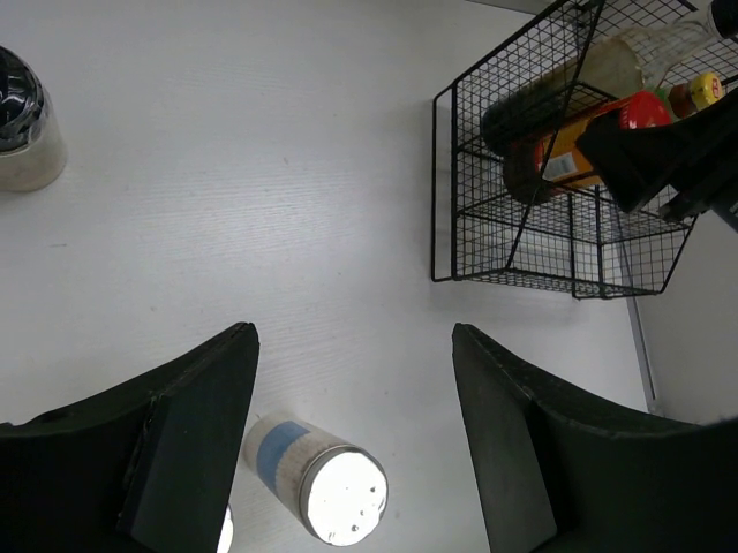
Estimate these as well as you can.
Find the distance between the point at (133, 440) and the camera. Answer in cm. -> 7.1 centimeters.
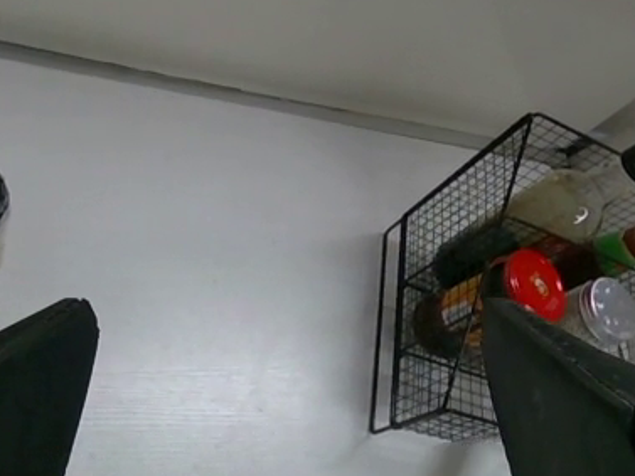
Find the distance between the point at (201, 449) and the camera. Answer in cm. -> 53.7 centimeters.
